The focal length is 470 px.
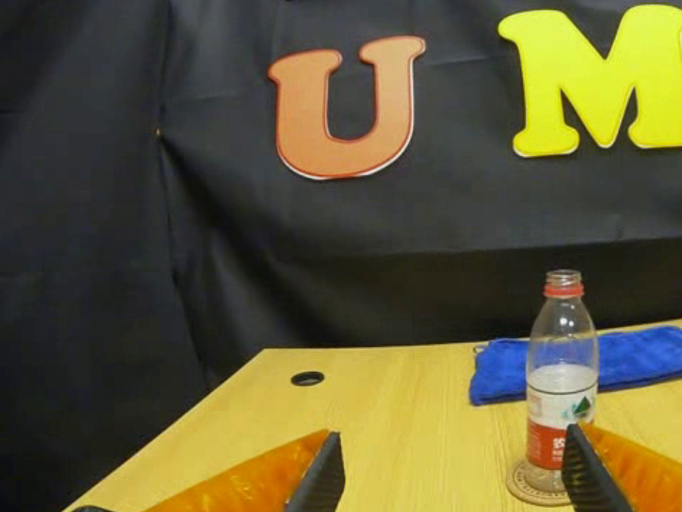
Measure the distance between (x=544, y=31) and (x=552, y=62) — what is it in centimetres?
6.9

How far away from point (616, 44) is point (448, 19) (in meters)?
0.295

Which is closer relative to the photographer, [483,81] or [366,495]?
[366,495]

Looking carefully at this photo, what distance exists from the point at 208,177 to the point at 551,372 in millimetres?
719

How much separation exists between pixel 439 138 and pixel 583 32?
0.323 metres

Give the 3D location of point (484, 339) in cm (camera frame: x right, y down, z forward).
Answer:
(24.1, 16.4, 74.5)

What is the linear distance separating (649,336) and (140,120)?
0.969 metres

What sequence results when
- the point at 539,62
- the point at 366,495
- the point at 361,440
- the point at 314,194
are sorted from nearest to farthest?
1. the point at 366,495
2. the point at 361,440
3. the point at 539,62
4. the point at 314,194

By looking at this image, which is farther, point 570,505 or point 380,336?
point 380,336

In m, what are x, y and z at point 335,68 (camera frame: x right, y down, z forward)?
(-0.025, -0.379, 0.768)

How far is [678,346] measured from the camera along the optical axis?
48.9 centimetres

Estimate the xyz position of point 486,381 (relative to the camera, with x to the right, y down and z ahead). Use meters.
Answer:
(0.177, 0.183, 0.541)

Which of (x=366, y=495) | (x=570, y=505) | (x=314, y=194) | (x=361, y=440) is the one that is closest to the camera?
(x=570, y=505)

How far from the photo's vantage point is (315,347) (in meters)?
0.861

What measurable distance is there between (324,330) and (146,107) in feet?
1.950

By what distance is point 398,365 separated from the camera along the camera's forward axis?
675 mm

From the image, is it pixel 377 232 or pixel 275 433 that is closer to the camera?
pixel 275 433

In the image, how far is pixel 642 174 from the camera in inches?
23.49

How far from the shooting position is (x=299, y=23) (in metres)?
0.791

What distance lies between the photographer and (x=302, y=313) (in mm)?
848

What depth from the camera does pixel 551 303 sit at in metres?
0.315

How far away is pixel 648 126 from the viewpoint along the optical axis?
1.900 feet

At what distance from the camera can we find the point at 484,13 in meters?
0.655
